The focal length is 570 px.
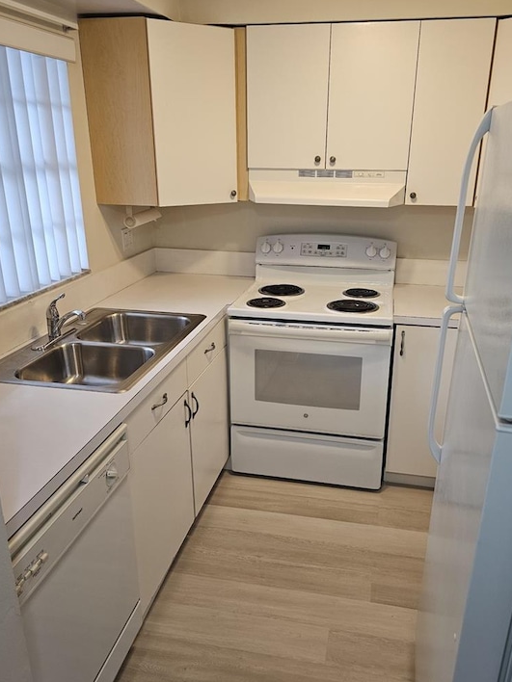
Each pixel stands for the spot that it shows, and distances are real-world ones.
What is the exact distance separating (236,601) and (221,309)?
48.4 inches

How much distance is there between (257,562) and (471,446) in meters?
1.47

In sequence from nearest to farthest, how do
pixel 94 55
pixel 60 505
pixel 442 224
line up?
pixel 60 505, pixel 94 55, pixel 442 224

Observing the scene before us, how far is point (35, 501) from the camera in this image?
124 centimetres

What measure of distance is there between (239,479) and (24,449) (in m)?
1.65

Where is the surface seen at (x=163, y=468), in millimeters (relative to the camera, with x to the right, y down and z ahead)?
(-332, 458, 2038)

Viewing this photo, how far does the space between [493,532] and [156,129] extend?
2.17 m

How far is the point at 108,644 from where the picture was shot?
1.70 m

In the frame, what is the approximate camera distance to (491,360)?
101 cm

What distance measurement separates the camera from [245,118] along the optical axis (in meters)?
2.78

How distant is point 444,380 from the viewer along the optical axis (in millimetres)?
2550

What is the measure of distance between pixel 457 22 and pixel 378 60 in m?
0.35

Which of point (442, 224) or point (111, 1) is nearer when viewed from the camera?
point (111, 1)

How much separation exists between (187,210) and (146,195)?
2.10ft

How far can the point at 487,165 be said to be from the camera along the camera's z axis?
1285 mm

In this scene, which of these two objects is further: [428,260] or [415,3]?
[428,260]

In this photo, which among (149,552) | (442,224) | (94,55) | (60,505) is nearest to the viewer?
(60,505)

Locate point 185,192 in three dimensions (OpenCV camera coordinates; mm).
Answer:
(-332, -702, 2696)

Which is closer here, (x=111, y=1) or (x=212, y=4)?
(x=111, y=1)

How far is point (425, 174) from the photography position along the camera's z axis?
2633 mm

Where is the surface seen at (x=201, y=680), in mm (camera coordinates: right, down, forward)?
(-179, 1110, 1847)

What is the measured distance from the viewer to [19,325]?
211 cm

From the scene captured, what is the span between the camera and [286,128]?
2.72 m
